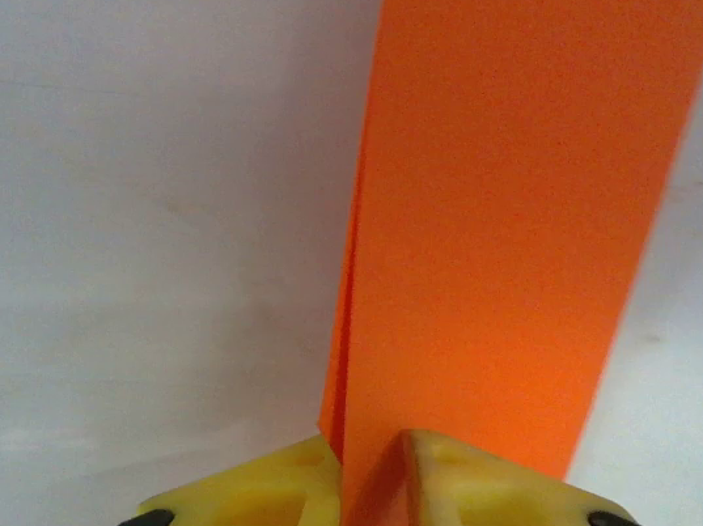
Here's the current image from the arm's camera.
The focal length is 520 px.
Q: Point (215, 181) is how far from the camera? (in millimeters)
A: 97 millimeters.
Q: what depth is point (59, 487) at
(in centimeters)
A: 10.0 centimeters from the camera.
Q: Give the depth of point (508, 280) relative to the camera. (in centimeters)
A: It's roughly 12.0 centimeters from the lens.
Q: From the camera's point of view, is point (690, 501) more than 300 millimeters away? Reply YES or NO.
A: NO.
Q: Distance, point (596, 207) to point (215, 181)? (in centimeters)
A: Around 8.9 centimeters, point to point.
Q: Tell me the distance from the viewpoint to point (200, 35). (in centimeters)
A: I'd estimate 9.1 centimeters.
